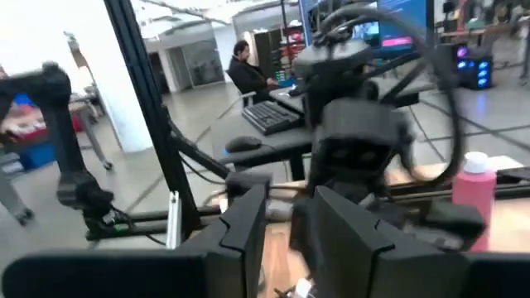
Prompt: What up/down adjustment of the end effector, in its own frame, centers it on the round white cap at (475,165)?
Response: Move 4 in down.

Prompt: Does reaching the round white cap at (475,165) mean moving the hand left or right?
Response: My answer: right.

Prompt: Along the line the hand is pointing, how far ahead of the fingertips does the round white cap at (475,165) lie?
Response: Roughly 10 in ahead of the tips.

